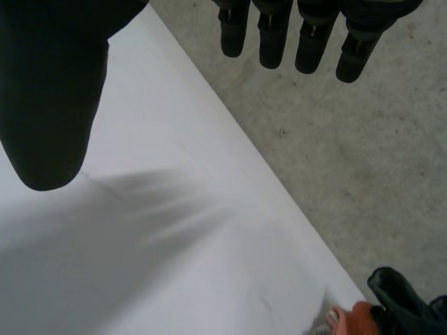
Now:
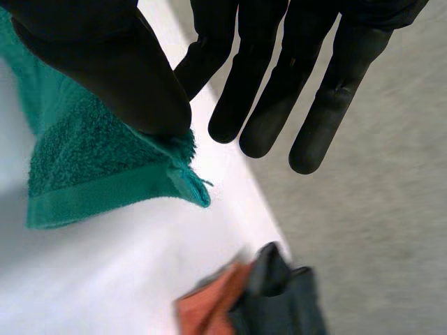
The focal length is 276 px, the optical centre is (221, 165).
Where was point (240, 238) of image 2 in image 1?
[318, 280]
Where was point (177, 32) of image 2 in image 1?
[197, 72]
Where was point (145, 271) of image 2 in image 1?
[233, 323]
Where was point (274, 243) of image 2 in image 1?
[386, 267]
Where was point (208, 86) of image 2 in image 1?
[235, 120]
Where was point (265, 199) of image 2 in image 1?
[321, 237]
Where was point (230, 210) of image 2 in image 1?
[296, 246]
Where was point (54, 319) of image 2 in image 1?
out of view
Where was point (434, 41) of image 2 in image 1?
out of view
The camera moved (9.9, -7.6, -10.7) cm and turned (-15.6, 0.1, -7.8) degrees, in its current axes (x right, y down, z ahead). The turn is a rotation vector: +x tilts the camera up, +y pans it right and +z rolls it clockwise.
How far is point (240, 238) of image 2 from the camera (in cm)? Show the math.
Match in image 1: (318, 280)
Lens distortion: small
With the camera's turn undone = (318, 280) rotated by (15.6, -0.1, 7.8) degrees = (300, 210)
Shift in x = 300 - 240 = 60 px
Pixels from centre = 300 - 221 = 79 px
Depth = (focal length × move right - pixels from centre × move ahead) / shift = (276 × 9.9 - 79 × (-10.7)) / 60 = (2732.4 - (-845.3)) / 60 = 3577.7 / 60 = 59.6 cm
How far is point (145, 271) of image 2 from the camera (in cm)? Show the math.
Match in image 1: (233, 323)
Lens distortion: small
With the camera's turn undone = (233, 323) rotated by (15.6, -0.1, 7.8) degrees = (217, 235)
Shift in x = 217 - 145 = 72 px
Pixels from centre = 217 - 221 = -4 px
Depth = (focal length × move right - pixels from centre × move ahead) / shift = (276 × 9.9 - (-4) × (-10.7)) / 72 = (2732.4 - 42.8) / 72 = 2689.6 / 72 = 37.4 cm
